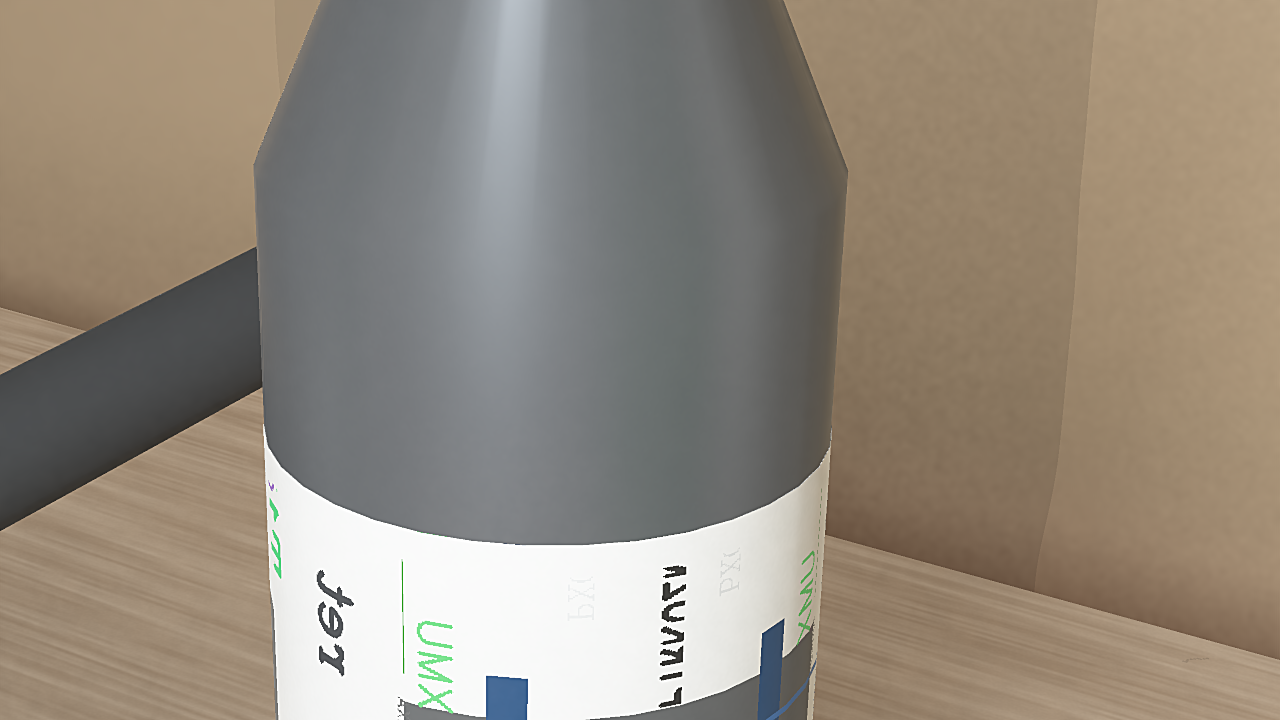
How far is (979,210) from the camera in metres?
0.62

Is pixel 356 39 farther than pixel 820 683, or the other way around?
pixel 820 683

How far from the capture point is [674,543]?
0.27 m

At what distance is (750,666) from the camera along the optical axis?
0.28 m

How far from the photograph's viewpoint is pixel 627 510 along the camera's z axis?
264 millimetres

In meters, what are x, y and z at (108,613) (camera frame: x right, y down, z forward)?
(-0.132, 0.063, 0.549)

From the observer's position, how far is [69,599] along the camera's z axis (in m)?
0.56

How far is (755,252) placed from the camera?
0.851 feet

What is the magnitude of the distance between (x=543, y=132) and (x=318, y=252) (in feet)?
0.10

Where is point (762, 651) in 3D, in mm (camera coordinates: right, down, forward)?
(16, 37, 284)

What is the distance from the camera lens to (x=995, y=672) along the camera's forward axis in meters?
0.53

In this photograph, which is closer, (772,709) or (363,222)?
(363,222)

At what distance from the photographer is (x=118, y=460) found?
0.36 m

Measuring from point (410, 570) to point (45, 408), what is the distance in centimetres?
10.1

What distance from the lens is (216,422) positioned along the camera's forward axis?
656 mm

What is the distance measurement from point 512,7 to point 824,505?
8.3cm

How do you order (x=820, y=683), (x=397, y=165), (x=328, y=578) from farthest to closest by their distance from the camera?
(x=820, y=683), (x=328, y=578), (x=397, y=165)

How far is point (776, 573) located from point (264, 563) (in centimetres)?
31.7

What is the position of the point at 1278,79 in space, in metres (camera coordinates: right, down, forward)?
(0.165, -0.072, 0.570)

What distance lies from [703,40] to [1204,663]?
33.2 cm

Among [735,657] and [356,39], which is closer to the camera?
[356,39]

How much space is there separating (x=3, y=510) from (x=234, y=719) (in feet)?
0.57

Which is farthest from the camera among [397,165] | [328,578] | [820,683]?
[820,683]
